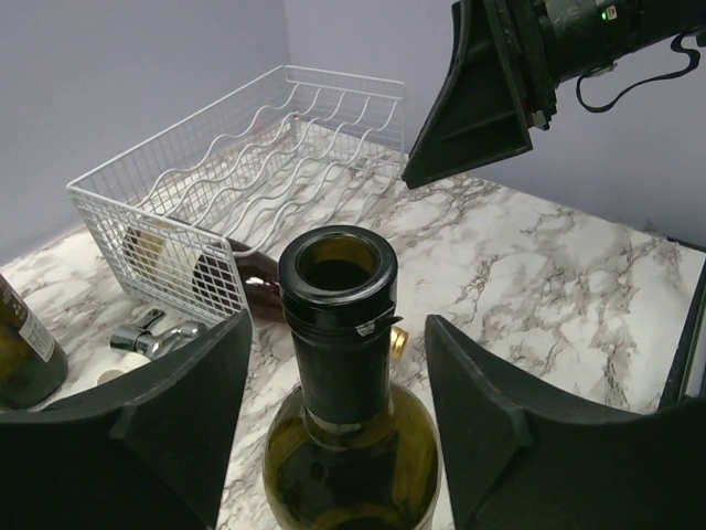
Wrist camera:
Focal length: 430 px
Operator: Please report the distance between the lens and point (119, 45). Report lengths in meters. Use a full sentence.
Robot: In this image, the depth of point (119, 45) is roughly 0.582 meters.
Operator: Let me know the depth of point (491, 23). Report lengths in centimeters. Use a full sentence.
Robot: From where the picture was taken, point (491, 23) is about 22.9 centimeters away.
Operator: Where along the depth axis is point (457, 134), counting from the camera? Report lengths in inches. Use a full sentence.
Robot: Point (457, 134) has a depth from the camera of 10.4 inches.
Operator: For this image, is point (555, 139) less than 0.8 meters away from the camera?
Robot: yes
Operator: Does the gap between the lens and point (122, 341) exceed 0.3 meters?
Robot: yes
